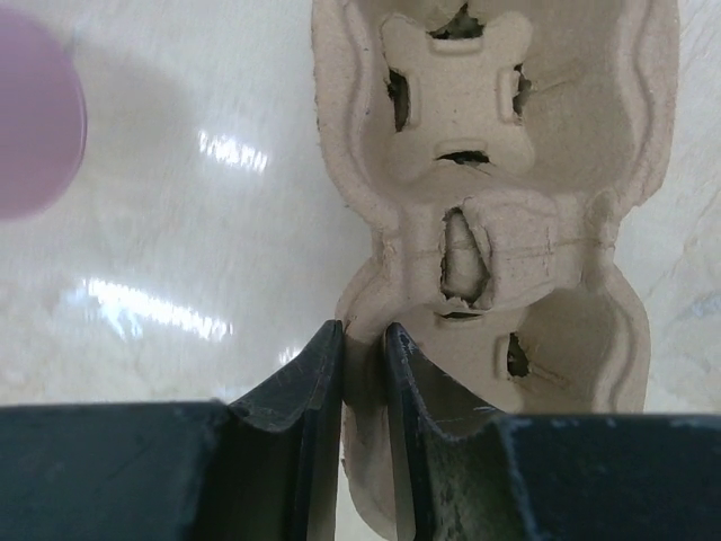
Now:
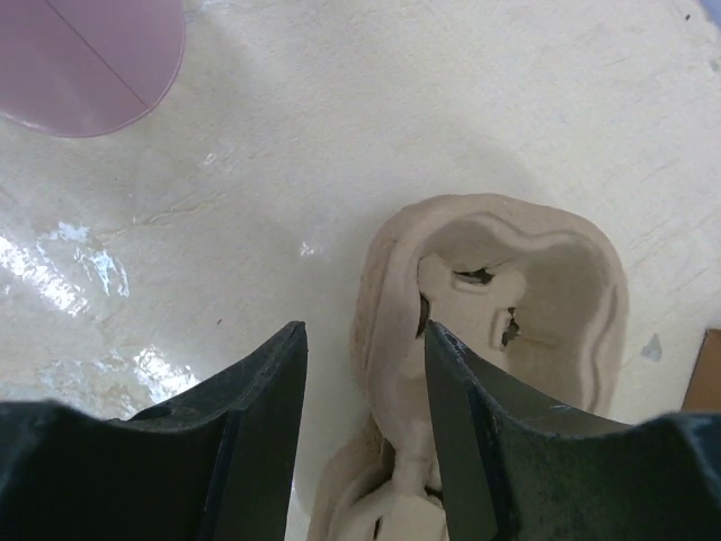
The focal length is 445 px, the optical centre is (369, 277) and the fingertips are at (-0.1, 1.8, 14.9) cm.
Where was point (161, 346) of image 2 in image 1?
[190, 368]
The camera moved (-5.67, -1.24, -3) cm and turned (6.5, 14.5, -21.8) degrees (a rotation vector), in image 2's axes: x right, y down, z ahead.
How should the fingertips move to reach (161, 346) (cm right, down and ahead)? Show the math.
Match in image 1: (190, 368)
Lens distortion: small
Without the rotation = (190, 368) rotated by (-6.5, -14.5, 21.8) degrees = (-1, 329)
Parallax in x = -1 − 161 = -162 px
Pixels from centre = -1 − 369 = -370 px
Depth = (focal length × move right − pixels from centre × move ahead) ÷ parallax = (445 × (-5.67) − (-370) × (-3)) ÷ (-162) = (-2523.15 − 1110) ÷ (-162) = -3633.15 ÷ (-162) = 22.4 cm
Right of the camera = (x − centre x) × depth ÷ focal length = (161 − 369) × 22.4 ÷ 445 = -10.5 cm
Down from the camera = (y − centre y) × depth ÷ focal length = (346 − 277) × 22.4 ÷ 445 = 3.5 cm
Offset = (right, down, depth) − fingertips = (-10.5, 3.5, 22.4) − (-0.1, 1.8, 14.9) = (-10.4, 1.7, 7.5) cm
Between the fingers? no
